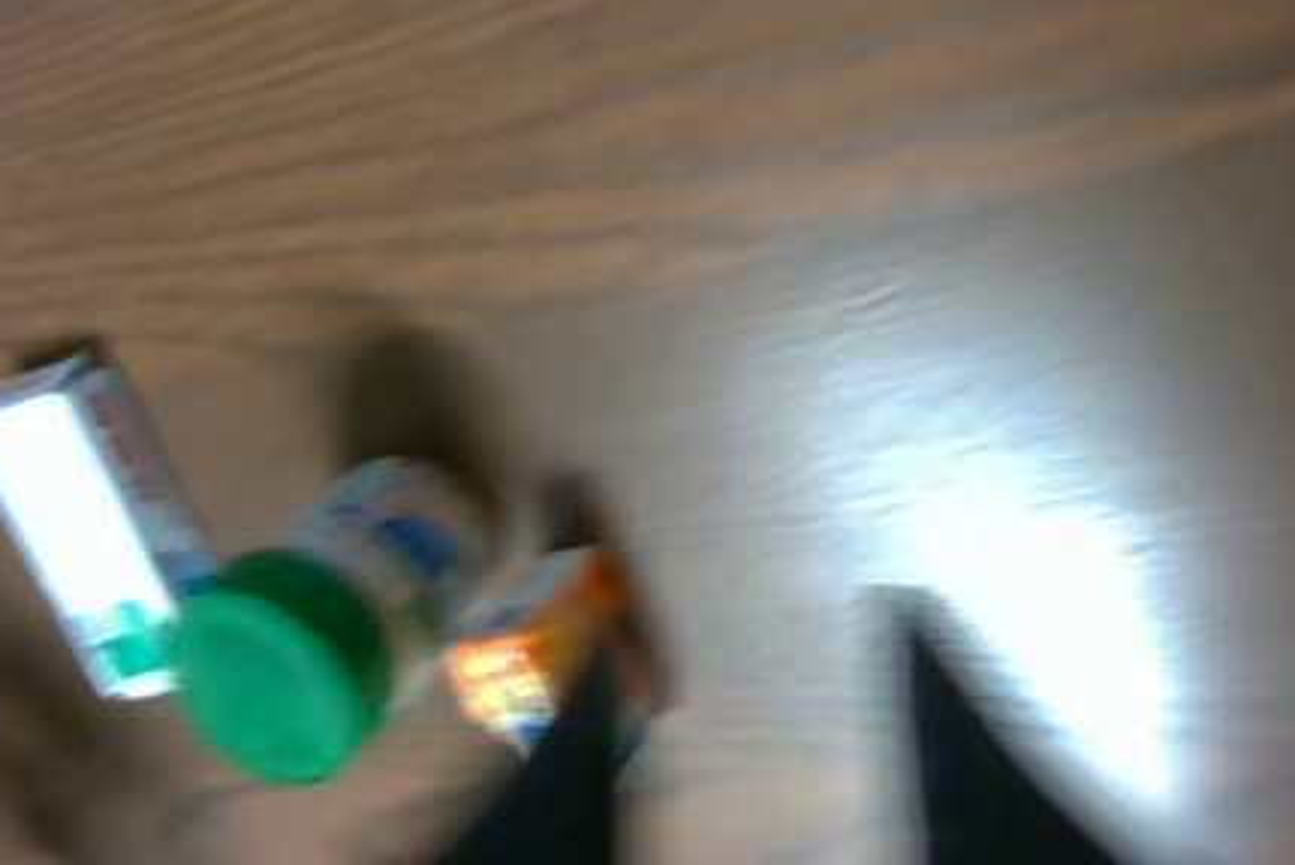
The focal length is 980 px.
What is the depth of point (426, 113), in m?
0.290
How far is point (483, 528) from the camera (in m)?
0.333
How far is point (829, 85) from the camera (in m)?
0.254
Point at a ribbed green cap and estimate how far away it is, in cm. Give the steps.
Position in the image: (281, 652)
Edge pixels: (209, 592), (360, 743)
Size in pixels = √((360 - 209)² + (743 - 592)²) = 214 px
True size ≈ 5.9 cm
Distance from the camera = focal length · true size / size in pixels = 980 · 5.9 / 214 = 27.0 cm
